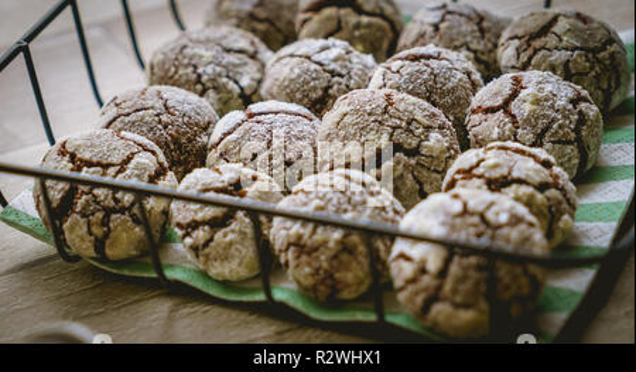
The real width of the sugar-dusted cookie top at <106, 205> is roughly 2 in.
